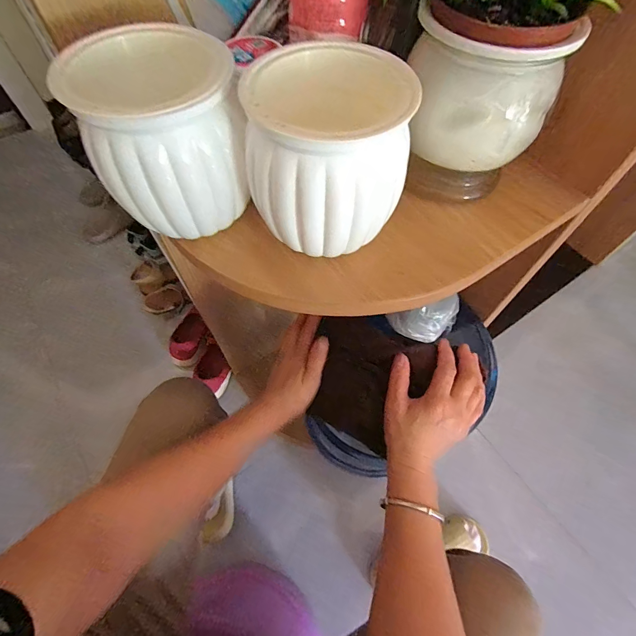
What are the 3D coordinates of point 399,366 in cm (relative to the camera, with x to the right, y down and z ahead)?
(9.0, 5.3, 38.4)

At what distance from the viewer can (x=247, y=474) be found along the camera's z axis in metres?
0.76

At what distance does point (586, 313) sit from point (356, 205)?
1.45 metres

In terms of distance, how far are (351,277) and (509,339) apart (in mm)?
1360

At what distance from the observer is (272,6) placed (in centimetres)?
29.5

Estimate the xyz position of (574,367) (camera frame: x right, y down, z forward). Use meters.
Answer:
(0.918, 0.179, 1.259)

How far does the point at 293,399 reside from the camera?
41.6cm

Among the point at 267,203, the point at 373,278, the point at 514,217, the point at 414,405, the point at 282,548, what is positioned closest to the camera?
the point at 267,203

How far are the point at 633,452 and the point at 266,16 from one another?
1.38 metres

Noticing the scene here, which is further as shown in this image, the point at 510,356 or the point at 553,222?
the point at 510,356

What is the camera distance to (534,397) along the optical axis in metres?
1.33

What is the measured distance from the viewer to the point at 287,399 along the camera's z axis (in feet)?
1.36

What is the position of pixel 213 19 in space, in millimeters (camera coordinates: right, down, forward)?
(-86, -245, 288)

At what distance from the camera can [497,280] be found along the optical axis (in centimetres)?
45.3

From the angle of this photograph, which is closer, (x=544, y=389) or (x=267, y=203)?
(x=267, y=203)

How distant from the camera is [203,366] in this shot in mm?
882

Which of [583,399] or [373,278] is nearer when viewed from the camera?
[373,278]

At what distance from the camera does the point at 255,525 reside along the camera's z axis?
0.74 meters

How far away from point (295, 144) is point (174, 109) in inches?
2.66

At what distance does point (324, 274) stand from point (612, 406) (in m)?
1.32

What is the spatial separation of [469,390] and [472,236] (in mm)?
177

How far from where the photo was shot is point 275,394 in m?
0.42

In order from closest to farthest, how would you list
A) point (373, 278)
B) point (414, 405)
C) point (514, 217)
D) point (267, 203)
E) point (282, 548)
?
point (267, 203), point (373, 278), point (514, 217), point (414, 405), point (282, 548)
